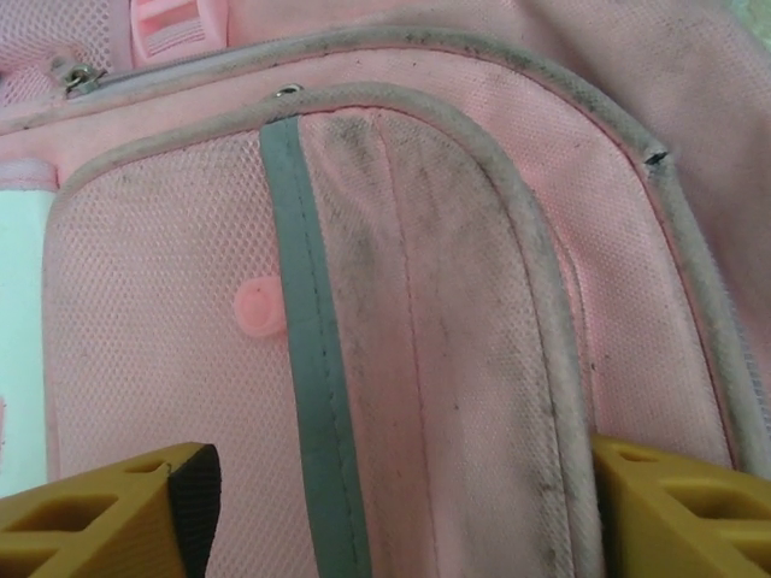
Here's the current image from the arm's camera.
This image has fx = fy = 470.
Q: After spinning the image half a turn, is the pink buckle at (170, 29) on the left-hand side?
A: no
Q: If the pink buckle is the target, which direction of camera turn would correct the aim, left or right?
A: left
